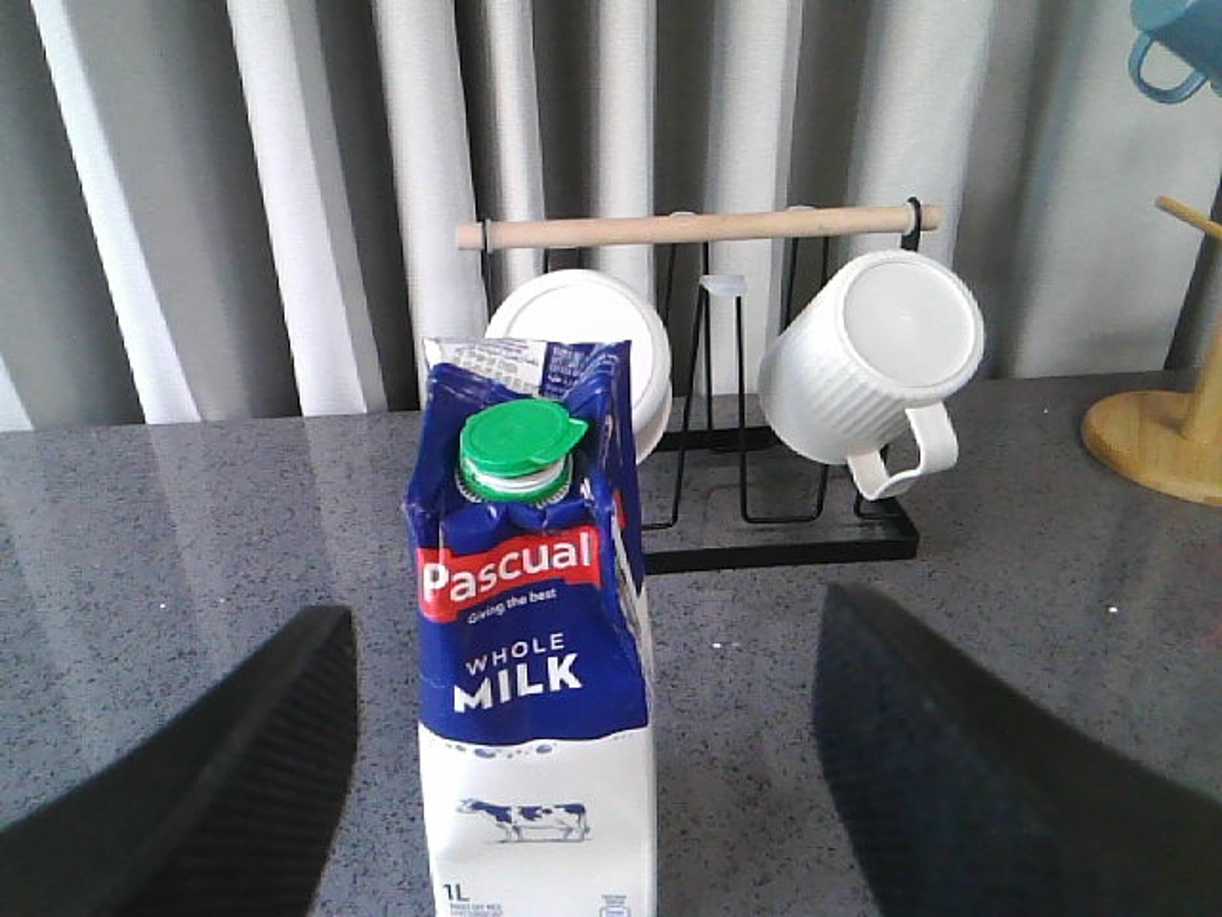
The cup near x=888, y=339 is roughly 113mm across.
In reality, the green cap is 30mm wide.
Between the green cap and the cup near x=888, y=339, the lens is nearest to the green cap.
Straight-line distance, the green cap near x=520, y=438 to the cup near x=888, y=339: 235mm.
